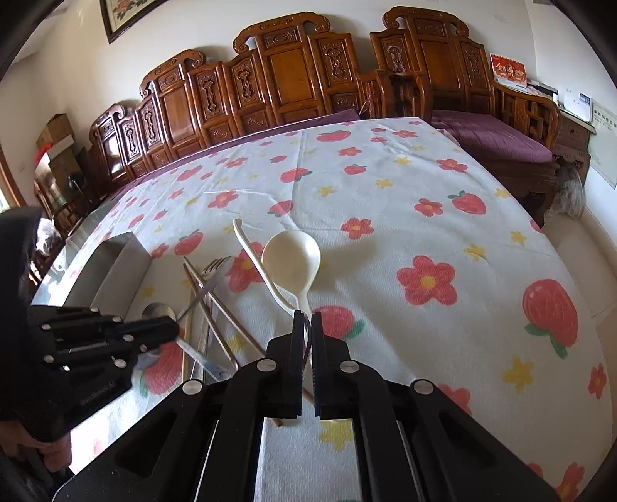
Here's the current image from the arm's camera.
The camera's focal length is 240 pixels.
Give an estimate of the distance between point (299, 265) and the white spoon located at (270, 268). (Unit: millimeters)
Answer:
28 millimeters
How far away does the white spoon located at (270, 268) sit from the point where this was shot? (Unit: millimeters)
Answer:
217 millimeters
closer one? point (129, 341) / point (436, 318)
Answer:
point (129, 341)
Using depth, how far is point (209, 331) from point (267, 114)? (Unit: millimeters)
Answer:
1217 millimeters
